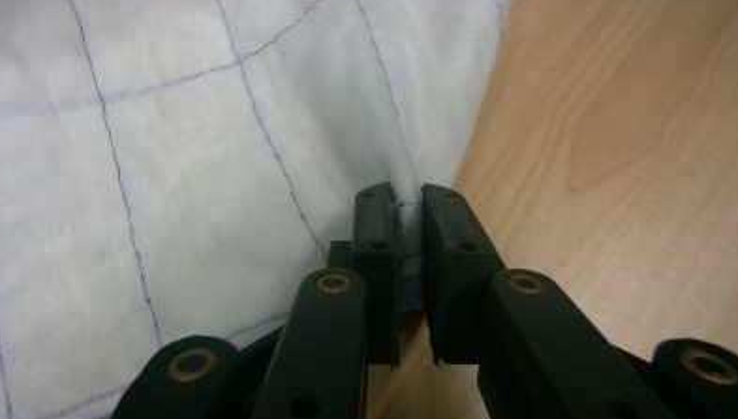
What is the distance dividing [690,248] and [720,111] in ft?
0.16

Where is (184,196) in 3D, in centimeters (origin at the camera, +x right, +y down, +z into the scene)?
(-4.7, -0.3, 10.3)

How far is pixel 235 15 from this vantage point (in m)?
0.13

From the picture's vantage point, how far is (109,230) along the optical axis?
101mm

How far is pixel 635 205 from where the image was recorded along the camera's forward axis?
116 mm

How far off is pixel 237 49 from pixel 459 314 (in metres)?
0.10

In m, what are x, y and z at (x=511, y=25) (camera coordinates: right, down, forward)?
(0.050, -0.064, 0.141)

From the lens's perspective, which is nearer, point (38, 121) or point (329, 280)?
point (329, 280)

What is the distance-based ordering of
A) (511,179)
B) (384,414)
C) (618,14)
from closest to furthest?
1. (384,414)
2. (511,179)
3. (618,14)

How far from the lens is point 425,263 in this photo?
0.298 feet

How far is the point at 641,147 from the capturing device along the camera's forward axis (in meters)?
0.12

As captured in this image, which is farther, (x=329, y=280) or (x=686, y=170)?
(x=686, y=170)

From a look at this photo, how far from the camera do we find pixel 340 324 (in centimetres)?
6.2

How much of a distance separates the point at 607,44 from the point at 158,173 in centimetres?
14.7

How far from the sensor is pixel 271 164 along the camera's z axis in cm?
10.8

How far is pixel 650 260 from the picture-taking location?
0.11 metres

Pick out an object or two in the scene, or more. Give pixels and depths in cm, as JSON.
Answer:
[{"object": "cloth", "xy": [203, 151], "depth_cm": 11.0}]

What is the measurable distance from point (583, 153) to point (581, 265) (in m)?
0.04
